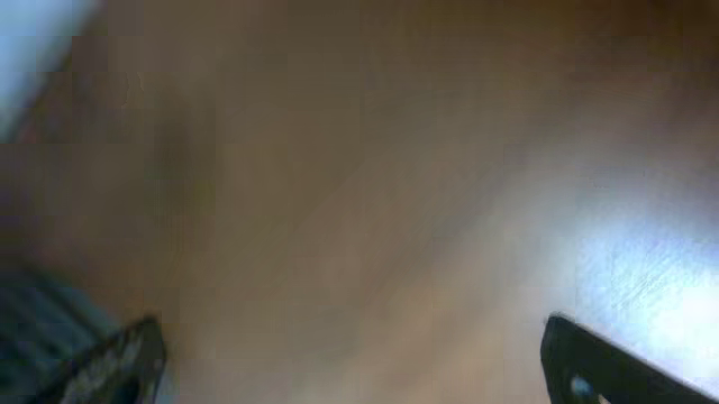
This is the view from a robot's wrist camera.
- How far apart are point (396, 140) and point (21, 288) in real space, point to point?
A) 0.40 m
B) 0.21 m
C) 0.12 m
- A
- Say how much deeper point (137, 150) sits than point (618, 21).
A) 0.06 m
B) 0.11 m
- A
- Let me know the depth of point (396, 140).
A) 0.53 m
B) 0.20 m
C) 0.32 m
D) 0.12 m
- C
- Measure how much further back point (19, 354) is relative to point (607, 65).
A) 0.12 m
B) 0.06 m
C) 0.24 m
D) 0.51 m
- B
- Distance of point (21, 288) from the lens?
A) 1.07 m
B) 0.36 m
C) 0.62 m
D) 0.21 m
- B
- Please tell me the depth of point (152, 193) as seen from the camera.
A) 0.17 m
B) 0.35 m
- B
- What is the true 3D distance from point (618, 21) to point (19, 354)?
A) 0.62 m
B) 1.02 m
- A
